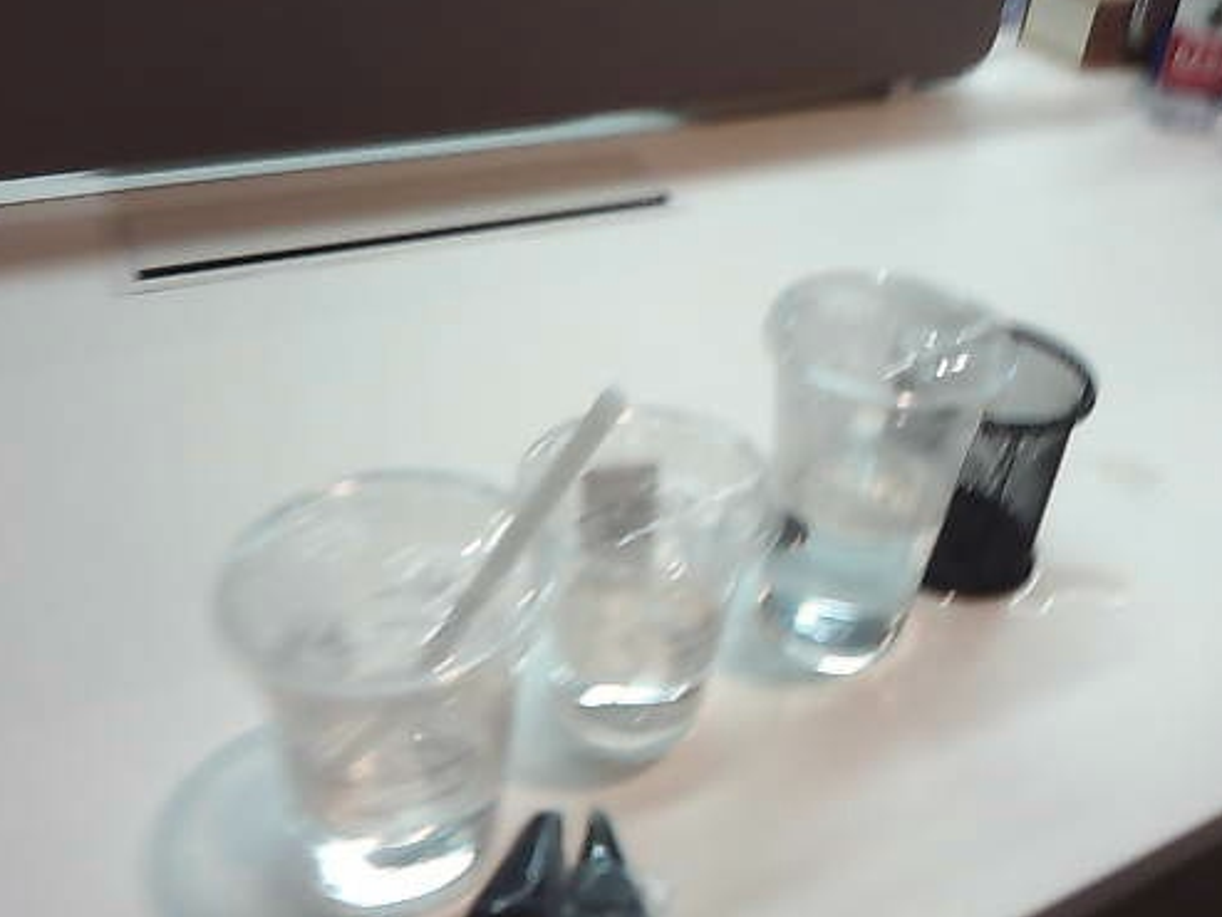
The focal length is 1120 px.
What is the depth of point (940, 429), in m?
0.404
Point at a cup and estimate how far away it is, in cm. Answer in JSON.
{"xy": [338, 583], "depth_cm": 32.4}
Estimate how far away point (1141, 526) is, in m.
0.578
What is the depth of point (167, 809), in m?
0.395
